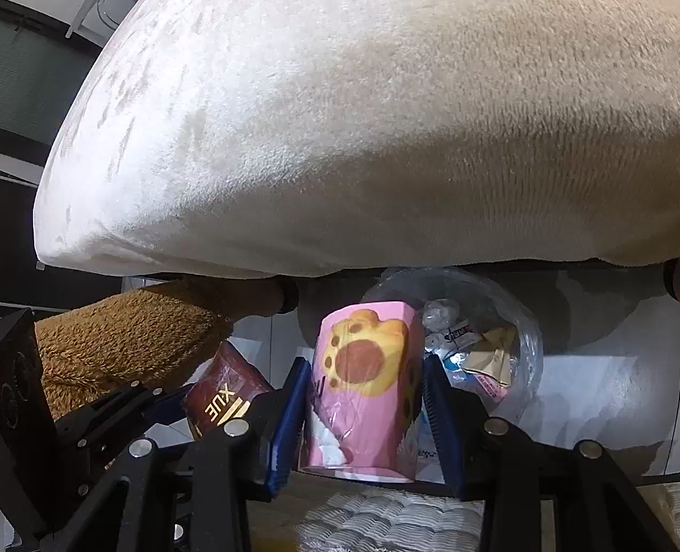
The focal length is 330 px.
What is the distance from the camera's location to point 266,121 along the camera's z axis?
0.104m

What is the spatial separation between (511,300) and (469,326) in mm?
122

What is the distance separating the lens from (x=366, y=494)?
0.380 metres

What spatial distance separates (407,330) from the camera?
10.8 cm

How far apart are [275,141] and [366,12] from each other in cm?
5.4

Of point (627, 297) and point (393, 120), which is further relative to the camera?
point (627, 297)

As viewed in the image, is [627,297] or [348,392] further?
[627,297]

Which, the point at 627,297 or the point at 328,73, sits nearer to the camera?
the point at 328,73

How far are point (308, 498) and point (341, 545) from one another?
0.375 feet

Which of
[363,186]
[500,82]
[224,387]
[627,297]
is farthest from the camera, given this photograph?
[627,297]

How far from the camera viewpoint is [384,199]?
0.400 ft

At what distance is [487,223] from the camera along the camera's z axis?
0.130 metres

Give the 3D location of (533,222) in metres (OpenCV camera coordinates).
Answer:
(0.082, -0.023, 0.120)

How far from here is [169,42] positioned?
0.449 ft

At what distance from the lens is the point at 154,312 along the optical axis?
33.3 centimetres

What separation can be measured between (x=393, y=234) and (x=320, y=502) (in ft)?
1.226

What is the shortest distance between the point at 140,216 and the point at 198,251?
0.049 metres

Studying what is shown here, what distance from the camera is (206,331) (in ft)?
1.246

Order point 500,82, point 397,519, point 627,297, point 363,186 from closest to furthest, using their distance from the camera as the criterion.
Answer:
point 500,82
point 363,186
point 397,519
point 627,297

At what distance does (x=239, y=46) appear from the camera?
10.3 cm

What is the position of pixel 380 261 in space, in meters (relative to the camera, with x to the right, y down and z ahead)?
(0.026, -0.009, 0.213)

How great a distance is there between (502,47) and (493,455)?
0.103 meters

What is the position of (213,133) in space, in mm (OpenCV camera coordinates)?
(-52, -58, 118)
